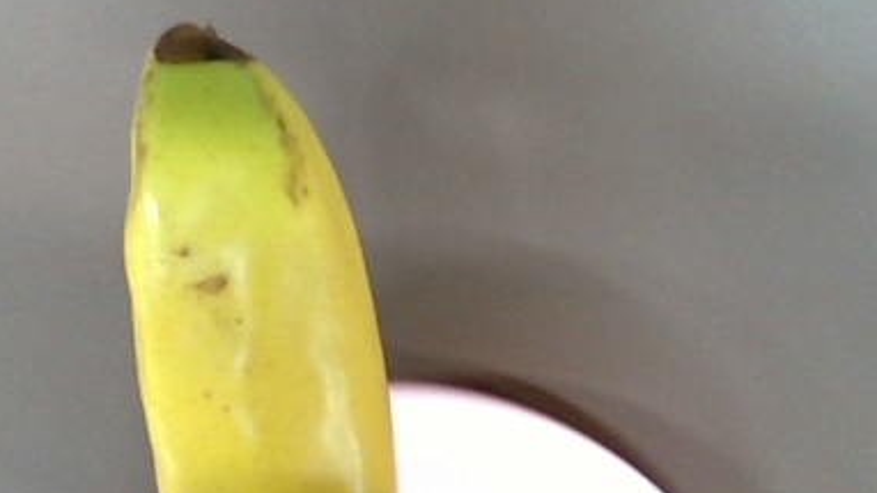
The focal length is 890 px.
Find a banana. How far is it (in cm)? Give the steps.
Pixel: (260, 368)
Endpoints: (147, 422), (388, 416)
Size in pixels = sqrt((388 - 147)**2 + (422 - 416)**2) = 241 px
Physical size ~ 3.7 cm
Depth = focal length * physical size / size in pixels = 890 * 3.7 / 241 = 13.7 cm
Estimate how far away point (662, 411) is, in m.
0.27
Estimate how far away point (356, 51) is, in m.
0.26
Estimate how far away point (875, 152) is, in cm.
22.8
